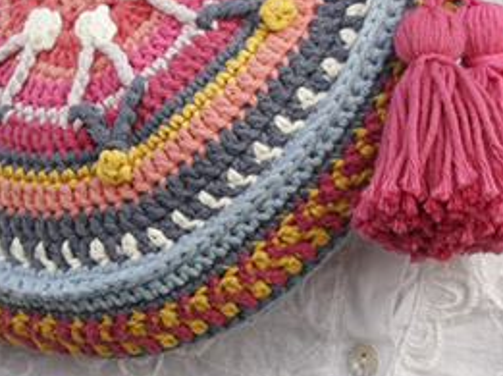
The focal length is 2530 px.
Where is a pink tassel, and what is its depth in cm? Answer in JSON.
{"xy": [440, 151], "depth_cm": 75.1}
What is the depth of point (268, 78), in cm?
78.4
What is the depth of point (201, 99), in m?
0.791
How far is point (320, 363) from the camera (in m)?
0.826
